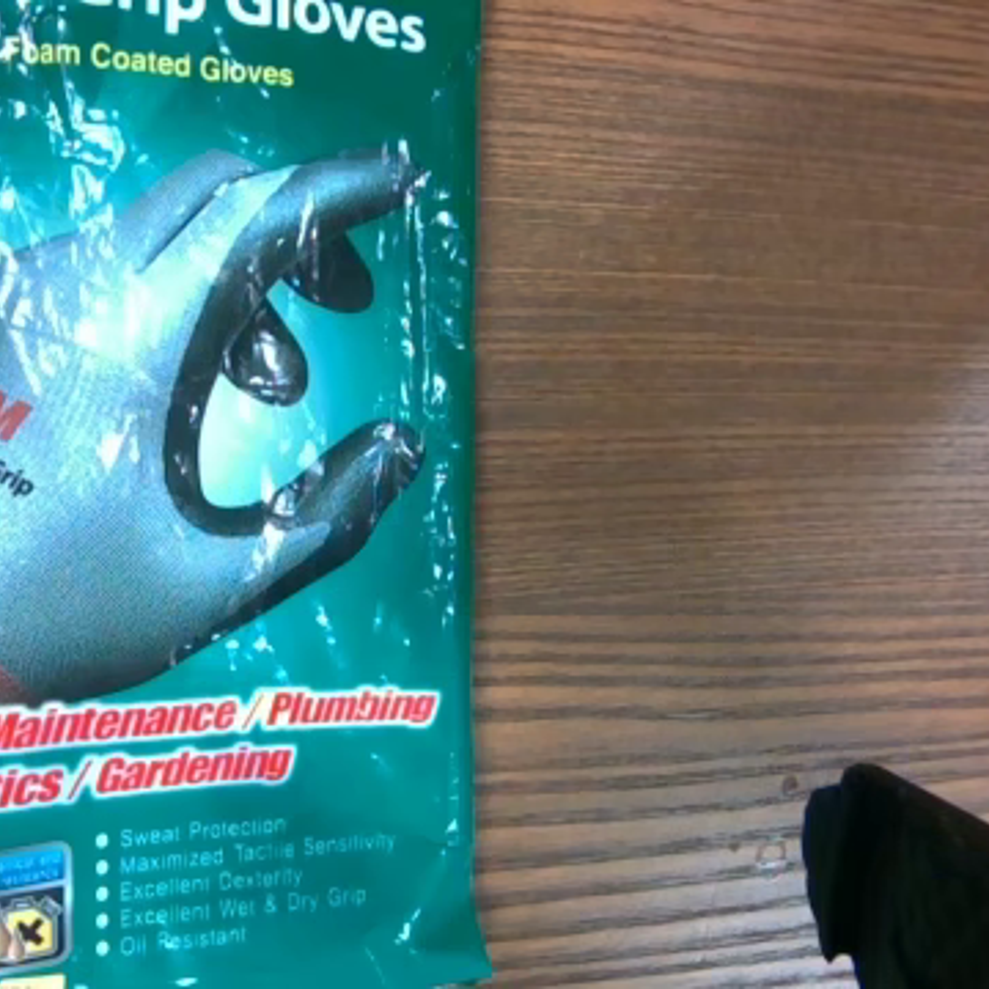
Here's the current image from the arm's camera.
Along the tool axis, the green glove pack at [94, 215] sits beyond the tool tip by 88 mm.
To point straight at the green glove pack, the robot's hand shifts in its camera picture up.
With respect to the fingers, the green glove pack is located on the left.
